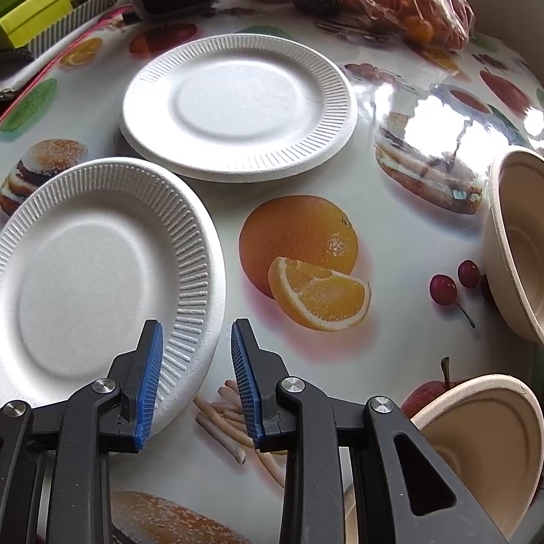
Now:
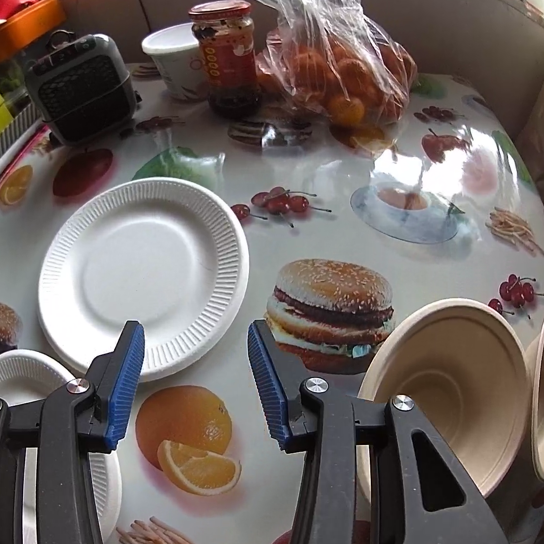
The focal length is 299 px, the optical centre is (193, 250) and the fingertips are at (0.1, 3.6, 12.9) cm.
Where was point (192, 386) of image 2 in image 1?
[310, 195]
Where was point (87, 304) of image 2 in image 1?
[180, 117]
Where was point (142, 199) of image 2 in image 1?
[241, 48]
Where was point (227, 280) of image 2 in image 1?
[338, 111]
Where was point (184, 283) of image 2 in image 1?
[291, 109]
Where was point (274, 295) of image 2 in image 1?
[379, 131]
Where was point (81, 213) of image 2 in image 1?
[175, 52]
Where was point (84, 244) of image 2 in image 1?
[177, 75]
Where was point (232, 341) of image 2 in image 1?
[347, 161]
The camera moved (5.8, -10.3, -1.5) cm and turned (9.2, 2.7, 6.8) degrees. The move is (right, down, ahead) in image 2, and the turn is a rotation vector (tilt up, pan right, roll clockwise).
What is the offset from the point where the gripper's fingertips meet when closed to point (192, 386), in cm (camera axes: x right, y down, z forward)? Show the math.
In image 1: (310, 195)
Lens distortion: too large to triangulate
Estimated depth ~ 18.5 cm
Right of the camera ~ -0.1 cm
Down from the camera ~ 9.0 cm
Offset = (right, down, depth) - fingertips = (-0.1, 9.0, 18.5) - (0.1, 3.6, 12.9) = (-0.2, 5.4, 5.6) cm
If I closed now, would that point be between the fingertips? no
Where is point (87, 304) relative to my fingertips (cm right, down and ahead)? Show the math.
In image 1: (180, 117)
Lens distortion: too large to triangulate
Estimated depth ~ 22.9 cm
Right of the camera ~ -8.6 cm
Down from the camera ~ 4.4 cm
Offset = (right, down, depth) - fingertips = (-8.6, 4.4, 22.9) - (0.1, 3.6, 12.9) = (-8.7, 0.8, 10.0) cm
If I closed now, would that point be between the fingertips? no
